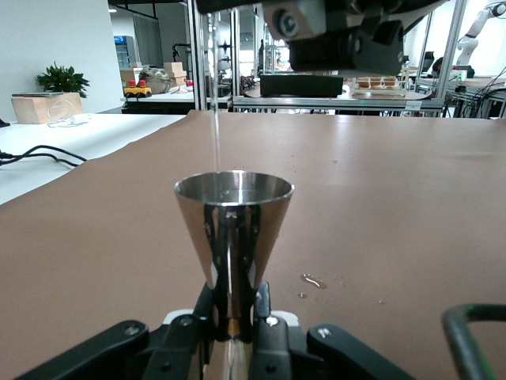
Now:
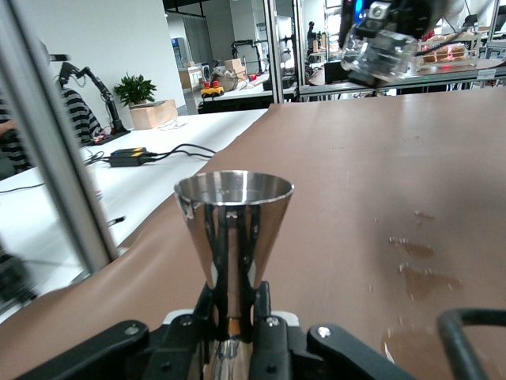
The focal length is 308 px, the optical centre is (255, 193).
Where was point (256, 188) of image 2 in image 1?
moved
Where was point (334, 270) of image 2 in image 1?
out of view
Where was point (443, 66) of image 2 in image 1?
[377, 93]
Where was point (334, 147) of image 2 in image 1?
[235, 166]
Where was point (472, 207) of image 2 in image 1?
[380, 270]
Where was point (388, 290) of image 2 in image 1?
out of view
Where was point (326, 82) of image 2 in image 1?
[262, 95]
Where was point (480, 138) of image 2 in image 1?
[401, 170]
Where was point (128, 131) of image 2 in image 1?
[6, 123]
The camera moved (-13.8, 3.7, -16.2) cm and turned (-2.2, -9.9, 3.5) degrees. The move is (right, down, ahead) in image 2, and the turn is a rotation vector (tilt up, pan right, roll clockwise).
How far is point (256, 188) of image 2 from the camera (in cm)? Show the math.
Same point in image 1: it moved, so can't triangulate
Depth ≈ 13.6 cm
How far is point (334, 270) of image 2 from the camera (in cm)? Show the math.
Same point in image 1: out of view, so can't triangulate
Depth ≈ 37.1 cm
